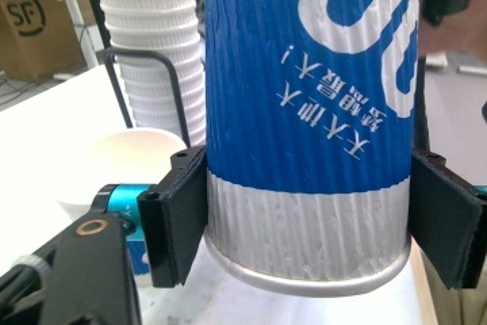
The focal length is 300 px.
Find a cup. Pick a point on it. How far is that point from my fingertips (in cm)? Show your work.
Where the fingertips would meet: pixel (302, 181), depth ≈ 11.4 cm
Cup: pixel (305, 168), depth ≈ 7.2 cm
Ahead = object depth − fingertip depth = 7.2 − 11.4 = -4.2 cm
Right of the fingertips ≈ -0.3 cm
Down from the fingertips ≈ -0.6 cm
Straight-line distance = √(ahead² + right² + down²) = √((-4.2)² + (-0.3)² + (-0.6)²) = 4.3 cm
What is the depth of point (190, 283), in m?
0.214
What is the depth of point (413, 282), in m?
0.220
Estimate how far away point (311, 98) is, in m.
0.068
